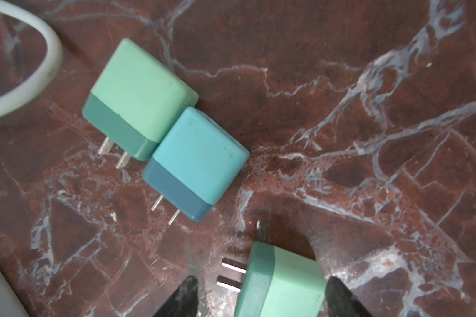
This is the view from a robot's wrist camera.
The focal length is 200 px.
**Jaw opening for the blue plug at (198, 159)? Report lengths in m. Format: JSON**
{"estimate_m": 0.041}

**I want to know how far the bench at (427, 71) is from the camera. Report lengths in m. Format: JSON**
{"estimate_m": 0.114}

